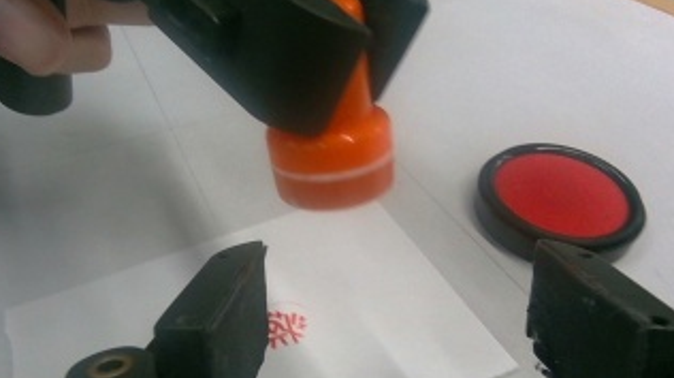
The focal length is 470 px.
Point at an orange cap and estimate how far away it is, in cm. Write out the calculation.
Pixel: (333, 165)
Opposite edges: (272, 162), (388, 120)
Apparent size = sqrt((388 - 272)^2 + (162 - 120)^2) = 123 px
Actual size ≈ 2.5 cm
Depth = focal length * actual size / apparent size = 470 * 2.5 / 123 = 9.6 cm
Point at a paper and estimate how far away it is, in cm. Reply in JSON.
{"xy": [384, 349], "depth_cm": 15.8}
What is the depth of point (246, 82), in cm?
8.0
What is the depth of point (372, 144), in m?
0.091
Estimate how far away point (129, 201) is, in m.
0.207
